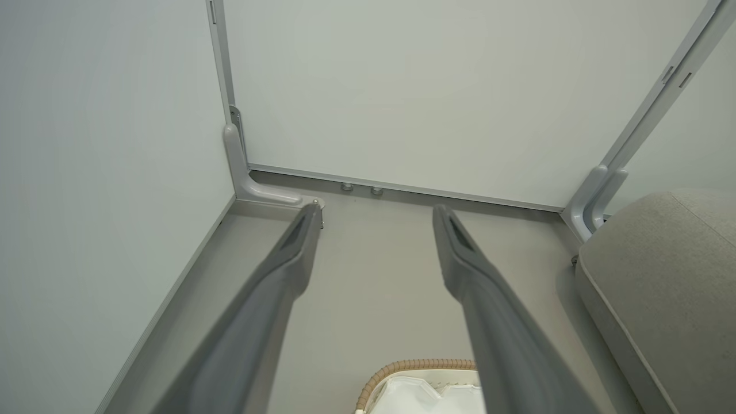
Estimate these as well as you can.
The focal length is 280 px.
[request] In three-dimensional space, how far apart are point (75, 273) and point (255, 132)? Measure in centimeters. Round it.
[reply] 48 centimeters
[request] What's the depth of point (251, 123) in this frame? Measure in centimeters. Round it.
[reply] 68 centimeters
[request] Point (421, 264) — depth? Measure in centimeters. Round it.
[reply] 68 centimeters
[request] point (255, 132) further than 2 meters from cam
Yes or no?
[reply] no
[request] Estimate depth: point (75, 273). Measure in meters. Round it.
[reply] 0.27 meters
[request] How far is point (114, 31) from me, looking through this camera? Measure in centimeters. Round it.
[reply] 27 centimeters
